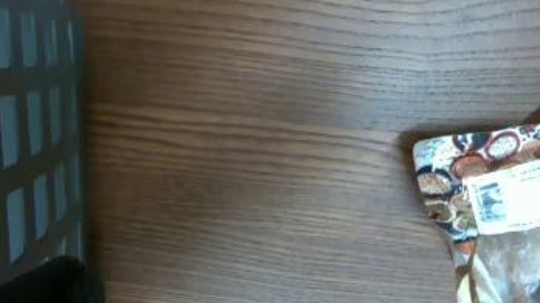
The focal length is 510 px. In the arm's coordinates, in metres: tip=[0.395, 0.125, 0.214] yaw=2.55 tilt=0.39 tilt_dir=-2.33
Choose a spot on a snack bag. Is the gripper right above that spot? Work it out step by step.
Snack bag: pixel (531, 188)
Going straight down, the gripper lands at: (310, 132)
Gap right in the picture: about 0.125 m
Gap up in the picture: about -0.028 m
Picture right, in the arm's axes = (cos(yaw), sin(yaw)) = (cos(2.55), sin(2.55)) = (-0.830, 0.558)
Picture up, in the arm's axes = (-sin(yaw), cos(yaw)) = (-0.558, -0.830)
Move = gap right * picture right + gap up * picture up = 0.125 * (-0.830, 0.558) + (-0.028) * (-0.558, -0.830) = (-0.088, 0.093) m
New position = tip + move = (0.395, 0.125) + (-0.088, 0.093) = (0.307, 0.218) m
Distance to move = sqrt((-0.088)^2 + 0.093^2) = 0.128 m
Lined up (within 0.02 m)? 0.128 >= 0.02, so no
